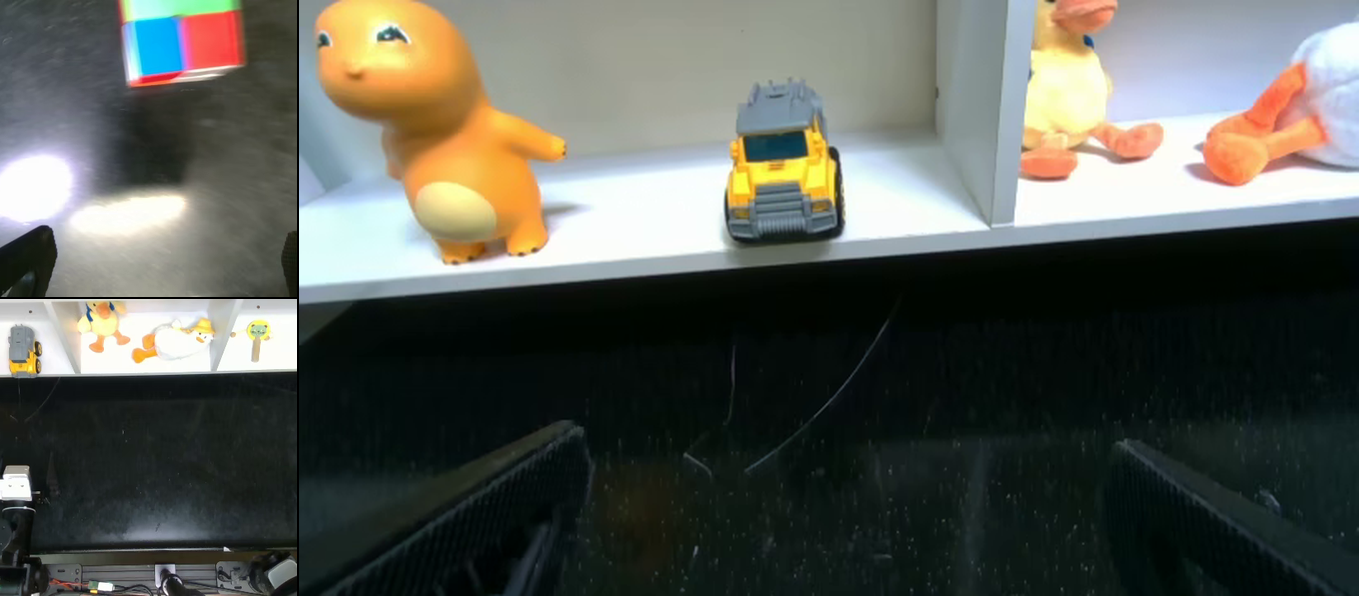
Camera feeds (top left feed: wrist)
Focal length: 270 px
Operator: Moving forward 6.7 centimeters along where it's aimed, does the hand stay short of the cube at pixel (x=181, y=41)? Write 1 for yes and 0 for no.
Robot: 0
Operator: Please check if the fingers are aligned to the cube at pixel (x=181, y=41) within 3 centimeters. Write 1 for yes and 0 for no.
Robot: 0
